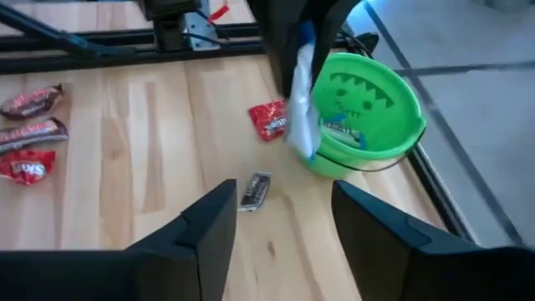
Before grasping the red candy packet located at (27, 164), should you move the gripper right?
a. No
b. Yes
a.
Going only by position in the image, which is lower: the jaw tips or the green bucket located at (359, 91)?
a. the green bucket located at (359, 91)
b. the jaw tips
b.
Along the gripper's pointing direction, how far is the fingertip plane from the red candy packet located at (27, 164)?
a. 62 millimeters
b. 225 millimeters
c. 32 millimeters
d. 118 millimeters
b.
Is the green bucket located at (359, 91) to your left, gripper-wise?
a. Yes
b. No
b.
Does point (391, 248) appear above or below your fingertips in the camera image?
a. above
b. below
b.
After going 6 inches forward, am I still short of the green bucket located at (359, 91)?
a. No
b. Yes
b.
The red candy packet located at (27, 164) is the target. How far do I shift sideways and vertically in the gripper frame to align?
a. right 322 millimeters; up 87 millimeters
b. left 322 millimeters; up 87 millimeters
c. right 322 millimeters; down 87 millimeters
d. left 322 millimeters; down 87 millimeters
d.
